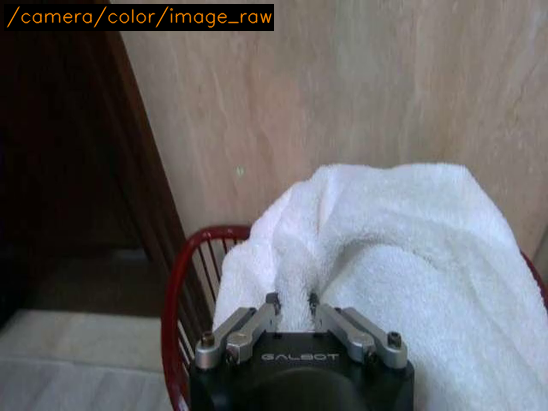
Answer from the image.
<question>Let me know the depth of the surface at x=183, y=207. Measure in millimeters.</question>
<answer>379 millimetres</answer>
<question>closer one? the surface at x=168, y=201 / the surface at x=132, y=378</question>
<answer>the surface at x=168, y=201</answer>
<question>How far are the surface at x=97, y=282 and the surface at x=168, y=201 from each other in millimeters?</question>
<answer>425 millimetres</answer>
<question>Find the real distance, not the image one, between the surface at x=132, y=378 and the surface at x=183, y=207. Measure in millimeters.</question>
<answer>391 millimetres</answer>
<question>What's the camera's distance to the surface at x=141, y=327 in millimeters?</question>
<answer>665 millimetres</answer>
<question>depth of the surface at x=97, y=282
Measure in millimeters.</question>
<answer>678 millimetres</answer>
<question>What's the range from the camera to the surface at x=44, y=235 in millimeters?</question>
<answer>622 millimetres</answer>
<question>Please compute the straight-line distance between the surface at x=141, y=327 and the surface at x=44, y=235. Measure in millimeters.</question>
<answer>268 millimetres</answer>
